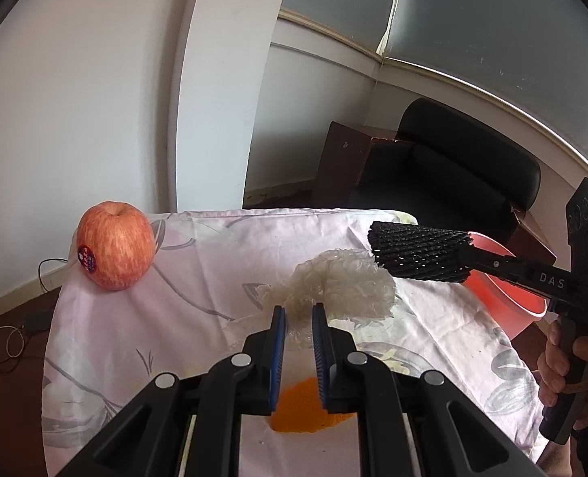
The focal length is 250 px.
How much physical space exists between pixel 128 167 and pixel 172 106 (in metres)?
0.24

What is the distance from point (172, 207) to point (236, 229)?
631mm

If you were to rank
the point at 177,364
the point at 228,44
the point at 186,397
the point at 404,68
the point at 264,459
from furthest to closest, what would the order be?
1. the point at 404,68
2. the point at 228,44
3. the point at 177,364
4. the point at 264,459
5. the point at 186,397

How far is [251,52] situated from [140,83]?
346mm

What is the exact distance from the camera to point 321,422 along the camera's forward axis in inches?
5.26

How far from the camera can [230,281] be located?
0.24 metres

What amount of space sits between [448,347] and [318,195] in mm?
837

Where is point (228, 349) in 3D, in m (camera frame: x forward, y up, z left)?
(0.182, -0.089, 0.053)

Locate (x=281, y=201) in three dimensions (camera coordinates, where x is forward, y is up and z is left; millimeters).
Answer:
(1373, 207, 72)

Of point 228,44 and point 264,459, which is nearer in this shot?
point 264,459

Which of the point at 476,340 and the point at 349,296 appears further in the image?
the point at 476,340

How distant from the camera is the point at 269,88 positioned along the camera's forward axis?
97.4cm

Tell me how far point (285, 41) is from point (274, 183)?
770mm

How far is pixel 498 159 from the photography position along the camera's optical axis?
33.36 inches

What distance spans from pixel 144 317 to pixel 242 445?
0.439 ft

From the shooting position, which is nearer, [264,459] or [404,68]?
[264,459]

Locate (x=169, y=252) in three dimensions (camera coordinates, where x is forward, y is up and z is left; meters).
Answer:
(0.251, -0.014, 0.137)

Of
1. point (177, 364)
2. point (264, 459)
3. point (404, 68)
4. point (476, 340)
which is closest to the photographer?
point (264, 459)

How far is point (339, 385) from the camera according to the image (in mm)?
65

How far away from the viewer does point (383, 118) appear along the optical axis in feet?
4.75

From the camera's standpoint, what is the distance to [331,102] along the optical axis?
1.26 m

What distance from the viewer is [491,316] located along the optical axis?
0.27 meters

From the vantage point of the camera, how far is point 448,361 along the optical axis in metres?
0.20
